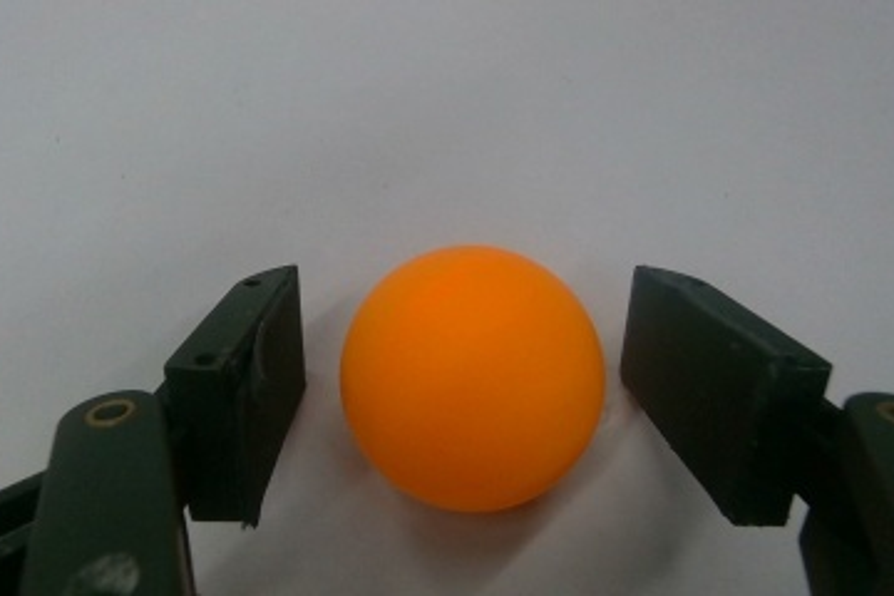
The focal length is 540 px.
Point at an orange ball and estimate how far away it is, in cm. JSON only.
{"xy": [473, 358], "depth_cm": 7.1}
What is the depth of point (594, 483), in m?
0.097
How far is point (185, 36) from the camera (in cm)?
15.8
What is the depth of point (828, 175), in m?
0.131
